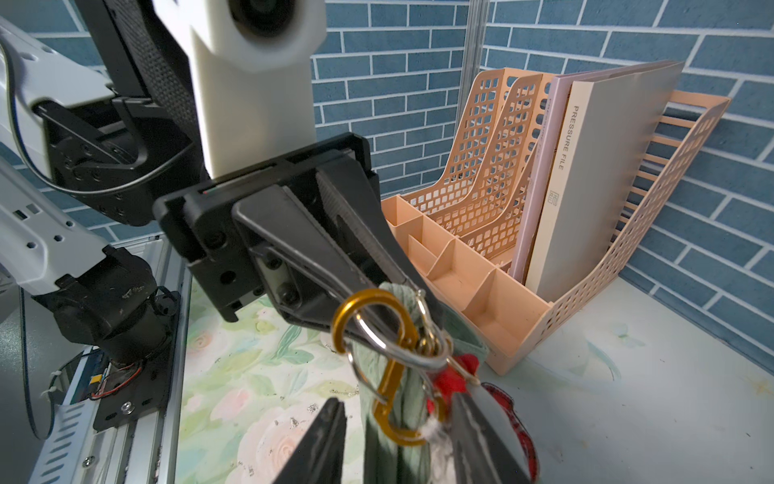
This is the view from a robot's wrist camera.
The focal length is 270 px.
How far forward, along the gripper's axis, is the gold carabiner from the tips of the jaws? 0.6 cm
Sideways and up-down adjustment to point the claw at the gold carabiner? 0.5 cm right, 2.2 cm up
